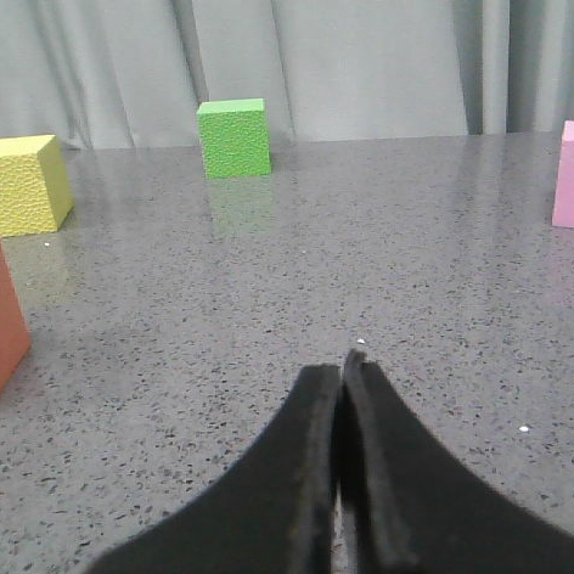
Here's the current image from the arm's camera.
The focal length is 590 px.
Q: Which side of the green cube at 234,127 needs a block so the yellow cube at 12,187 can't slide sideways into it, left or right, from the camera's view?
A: left
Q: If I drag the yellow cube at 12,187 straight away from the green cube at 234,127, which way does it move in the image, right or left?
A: left
